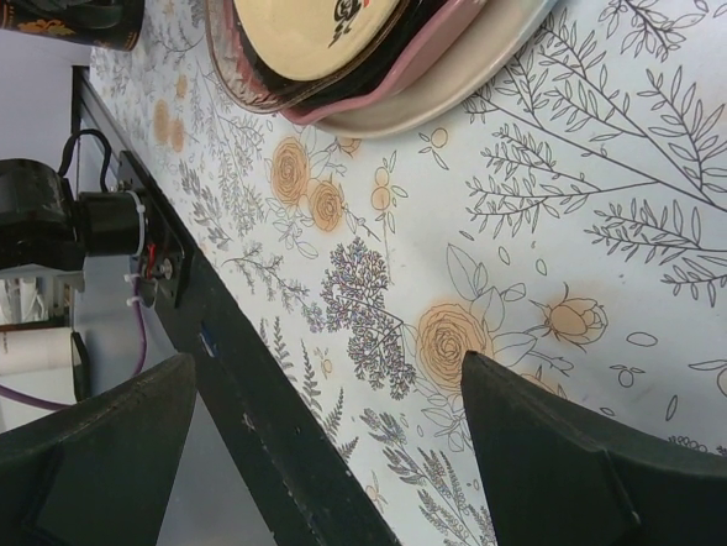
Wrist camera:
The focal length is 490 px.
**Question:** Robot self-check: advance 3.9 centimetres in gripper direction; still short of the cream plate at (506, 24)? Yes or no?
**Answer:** yes

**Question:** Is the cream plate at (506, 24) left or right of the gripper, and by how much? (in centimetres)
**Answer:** right 5.9 centimetres

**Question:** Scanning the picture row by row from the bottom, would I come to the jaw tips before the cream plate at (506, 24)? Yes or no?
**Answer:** yes

